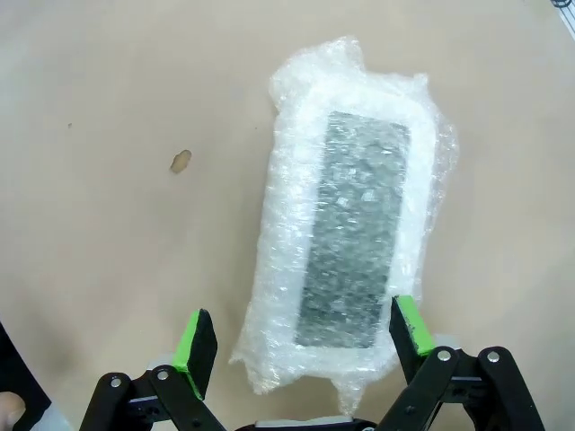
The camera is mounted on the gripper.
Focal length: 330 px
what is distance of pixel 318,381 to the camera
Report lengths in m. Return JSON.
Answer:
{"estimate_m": 0.202}
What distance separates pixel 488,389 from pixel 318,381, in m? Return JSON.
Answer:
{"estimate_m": 0.144}
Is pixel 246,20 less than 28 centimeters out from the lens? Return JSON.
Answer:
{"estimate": true}
